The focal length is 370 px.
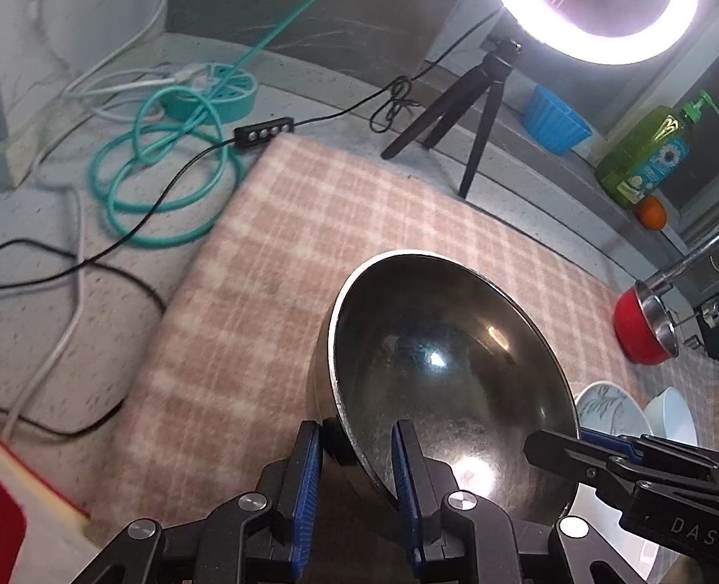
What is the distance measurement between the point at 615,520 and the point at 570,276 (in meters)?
0.29

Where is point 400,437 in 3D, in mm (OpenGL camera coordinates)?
(13, -45, -107)

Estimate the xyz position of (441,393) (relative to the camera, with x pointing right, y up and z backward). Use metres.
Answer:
(0.043, -0.052, -0.183)

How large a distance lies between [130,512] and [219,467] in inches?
2.17

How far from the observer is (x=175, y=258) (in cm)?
25.2

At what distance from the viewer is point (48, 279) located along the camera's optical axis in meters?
0.20

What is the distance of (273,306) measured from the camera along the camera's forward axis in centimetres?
22.8

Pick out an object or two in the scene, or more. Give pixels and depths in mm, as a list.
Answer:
- steel bowl (443, 369): 188 mm

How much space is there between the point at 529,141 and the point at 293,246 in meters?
0.41

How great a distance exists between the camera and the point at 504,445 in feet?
0.58

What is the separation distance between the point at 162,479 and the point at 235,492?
0.04 meters

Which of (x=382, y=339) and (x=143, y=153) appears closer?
(x=382, y=339)

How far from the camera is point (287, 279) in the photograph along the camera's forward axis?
24.1cm

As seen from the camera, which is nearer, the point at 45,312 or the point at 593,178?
the point at 45,312

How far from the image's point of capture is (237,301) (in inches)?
8.65

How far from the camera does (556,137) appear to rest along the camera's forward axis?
45.6 cm

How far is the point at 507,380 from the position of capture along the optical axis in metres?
0.19
